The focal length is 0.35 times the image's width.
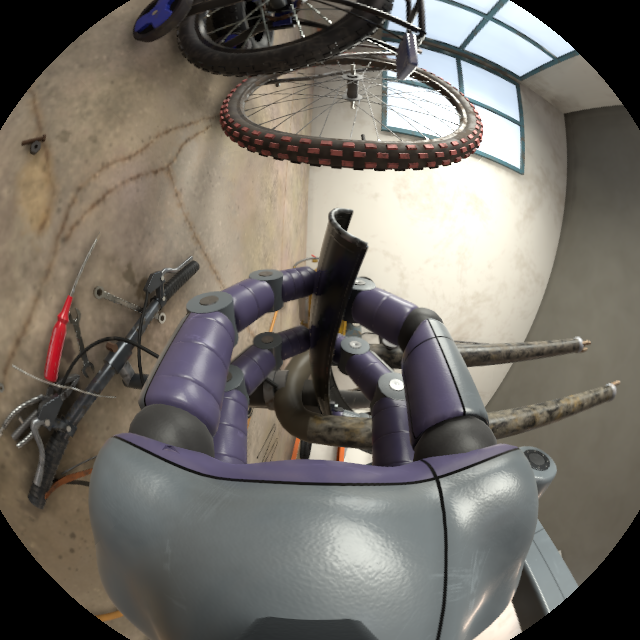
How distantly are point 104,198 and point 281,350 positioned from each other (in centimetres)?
34.4

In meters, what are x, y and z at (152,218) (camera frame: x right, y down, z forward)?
(-0.297, -0.180, 0.291)

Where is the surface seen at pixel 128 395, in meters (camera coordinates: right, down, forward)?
(-0.330, 0.130, 0.271)

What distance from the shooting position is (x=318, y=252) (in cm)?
185.3

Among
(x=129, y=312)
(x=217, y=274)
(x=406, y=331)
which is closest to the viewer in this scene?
(x=406, y=331)

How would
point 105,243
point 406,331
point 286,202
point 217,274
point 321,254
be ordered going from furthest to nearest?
point 286,202 → point 217,274 → point 105,243 → point 321,254 → point 406,331

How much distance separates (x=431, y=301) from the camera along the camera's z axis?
75.79 inches

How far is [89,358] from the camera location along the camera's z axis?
0.195 m

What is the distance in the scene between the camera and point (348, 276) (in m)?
0.100

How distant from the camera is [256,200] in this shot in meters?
0.719

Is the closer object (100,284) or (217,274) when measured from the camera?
(100,284)

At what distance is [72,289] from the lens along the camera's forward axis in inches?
6.11

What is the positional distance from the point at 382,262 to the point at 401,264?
0.169m

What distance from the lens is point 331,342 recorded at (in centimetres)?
13.0

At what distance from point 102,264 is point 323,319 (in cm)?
33.6

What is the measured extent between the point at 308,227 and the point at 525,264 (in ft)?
7.236

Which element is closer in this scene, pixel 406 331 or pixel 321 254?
pixel 406 331

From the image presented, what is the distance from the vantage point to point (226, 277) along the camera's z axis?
610mm

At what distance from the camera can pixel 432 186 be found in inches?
56.41

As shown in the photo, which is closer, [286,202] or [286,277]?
[286,277]

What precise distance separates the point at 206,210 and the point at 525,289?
2759 mm

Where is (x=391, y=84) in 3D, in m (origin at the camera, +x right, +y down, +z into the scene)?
(0.573, -1.889, 1.011)
